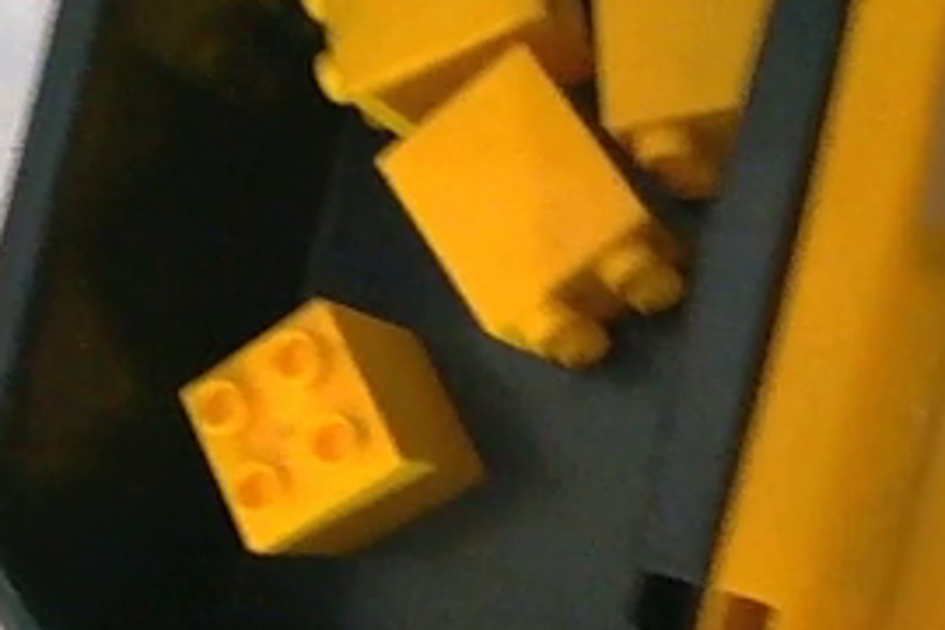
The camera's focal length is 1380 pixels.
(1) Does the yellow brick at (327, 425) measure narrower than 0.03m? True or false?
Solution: false
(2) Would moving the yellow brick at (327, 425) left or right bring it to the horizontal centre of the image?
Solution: right
